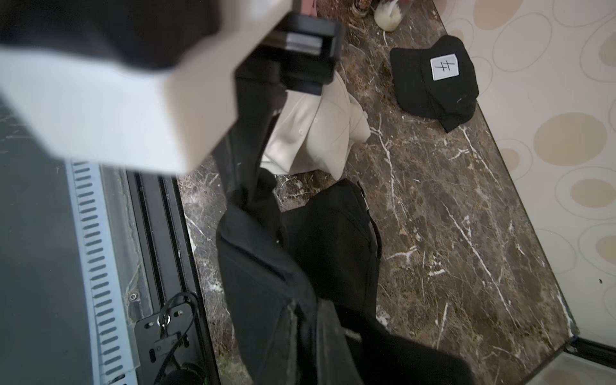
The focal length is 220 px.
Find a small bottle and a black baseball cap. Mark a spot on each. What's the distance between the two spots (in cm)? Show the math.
Small bottle: pixel (386, 20), depth ≈ 50.4 cm
Black baseball cap: pixel (435, 81), depth ≈ 46.8 cm
Gap across the image ≈ 17.6 cm
Depth gap = 50.4 - 46.8 = 3.6 cm
Distance = sqrt(gap across the image^2 + depth gap^2) = sqrt(17.6^2 + 3.6^2) = 18.0 cm
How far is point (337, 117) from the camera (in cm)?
31.3
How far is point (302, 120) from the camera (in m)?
0.31
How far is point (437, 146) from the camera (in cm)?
48.7
